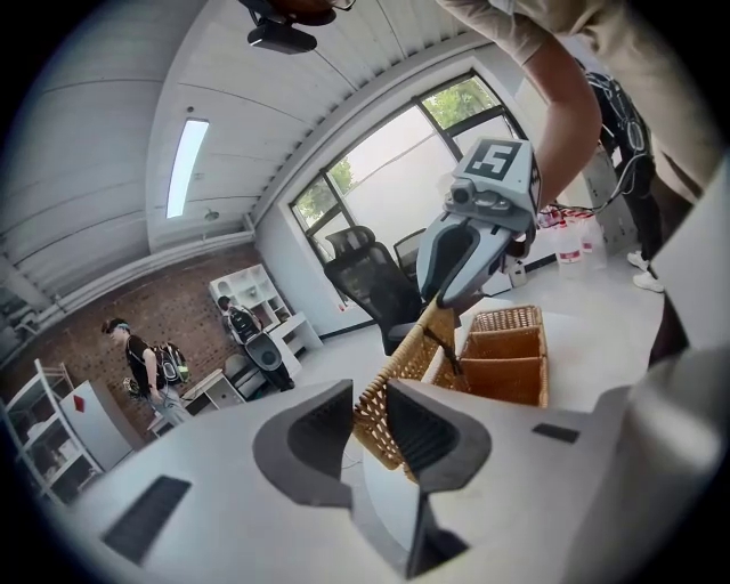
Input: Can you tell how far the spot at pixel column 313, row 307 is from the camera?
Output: 322.9 cm
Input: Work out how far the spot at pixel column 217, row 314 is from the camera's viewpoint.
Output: 228.7 cm
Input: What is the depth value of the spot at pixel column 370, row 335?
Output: 252.9 cm
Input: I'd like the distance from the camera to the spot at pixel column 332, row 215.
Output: 265.9 cm
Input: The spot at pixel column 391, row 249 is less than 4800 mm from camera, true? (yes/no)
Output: Yes
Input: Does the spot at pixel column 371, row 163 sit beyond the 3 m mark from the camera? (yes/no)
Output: No
